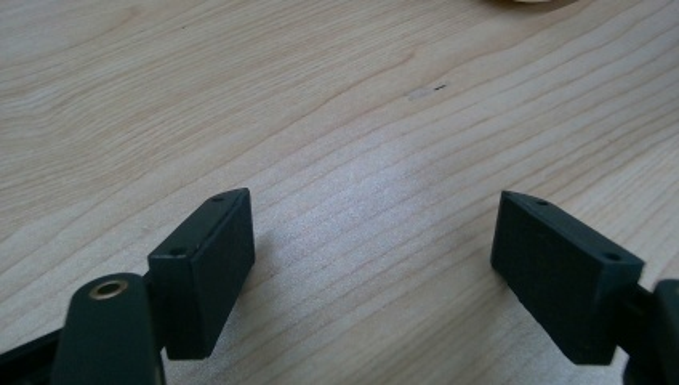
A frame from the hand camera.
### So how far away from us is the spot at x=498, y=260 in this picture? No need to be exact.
0.10 meters.

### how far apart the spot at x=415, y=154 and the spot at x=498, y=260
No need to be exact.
0.05 meters.

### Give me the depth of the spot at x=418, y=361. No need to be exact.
0.09 meters.

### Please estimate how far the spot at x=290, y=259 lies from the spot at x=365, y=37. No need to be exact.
0.10 meters.

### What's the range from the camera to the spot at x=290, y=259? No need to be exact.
0.11 meters.

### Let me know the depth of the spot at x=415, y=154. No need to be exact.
0.12 meters.

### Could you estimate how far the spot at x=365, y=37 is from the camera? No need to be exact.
0.15 meters.

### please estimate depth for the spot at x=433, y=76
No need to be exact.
0.14 meters.

